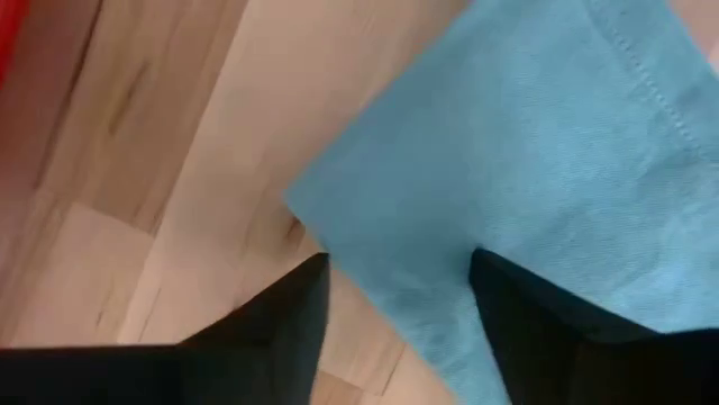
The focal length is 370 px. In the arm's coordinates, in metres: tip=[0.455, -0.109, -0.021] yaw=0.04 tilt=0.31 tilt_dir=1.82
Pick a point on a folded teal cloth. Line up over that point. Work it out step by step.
Folded teal cloth: pixel (539, 146)
Where the gripper would land: (402, 264)
Offset right in the picture ≈ 0.034 m
Offset up in the picture ≈ 0.034 m
Picture right, in the arm's axes = (cos(yaw), sin(yaw)) = (cos(0.04), sin(0.04)) = (0.999, 0.040)
Picture up, in the arm's axes = (-sin(yaw), cos(yaw)) = (-0.040, 0.999)
Move = offset right × picture right + offset up × picture up = 0.034 × (0.999, 0.040) + 0.034 × (-0.040, 0.999) = (0.033, 0.035) m
Target = tip + move = (0.455, -0.109) + (0.033, 0.035) = (0.488, -0.074) m
Length of the move = √(0.033² + 0.035²) = 0.048 m
Lined up before moving (within 0.02 m)? 0.048 ≥ 0.02, so no
